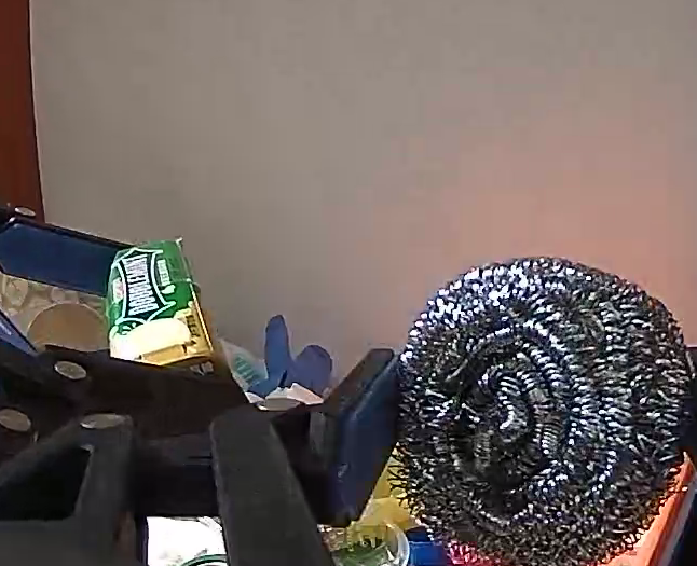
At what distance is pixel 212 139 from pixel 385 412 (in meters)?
0.336

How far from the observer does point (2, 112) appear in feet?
1.636

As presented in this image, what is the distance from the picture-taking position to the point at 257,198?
0.422 m

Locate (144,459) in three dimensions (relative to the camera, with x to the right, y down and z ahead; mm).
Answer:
(-24, 20, 89)

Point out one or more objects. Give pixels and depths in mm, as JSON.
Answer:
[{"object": "steel scourer", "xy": [543, 417], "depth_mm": 108}]

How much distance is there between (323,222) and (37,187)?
0.790 feet

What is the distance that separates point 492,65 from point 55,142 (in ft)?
1.004

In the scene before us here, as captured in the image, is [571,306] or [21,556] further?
[571,306]

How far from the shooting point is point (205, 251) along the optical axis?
0.453 m

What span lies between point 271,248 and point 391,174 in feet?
0.280

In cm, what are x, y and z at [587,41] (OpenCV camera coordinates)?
(9.8, -10.1, 31.3)

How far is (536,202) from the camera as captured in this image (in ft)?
1.139

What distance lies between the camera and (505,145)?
346 mm

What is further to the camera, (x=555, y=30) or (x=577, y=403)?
(x=555, y=30)

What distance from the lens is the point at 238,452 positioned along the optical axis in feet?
0.293

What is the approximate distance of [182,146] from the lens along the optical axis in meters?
0.440

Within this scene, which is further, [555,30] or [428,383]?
[555,30]

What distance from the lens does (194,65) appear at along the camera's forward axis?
42.0 cm
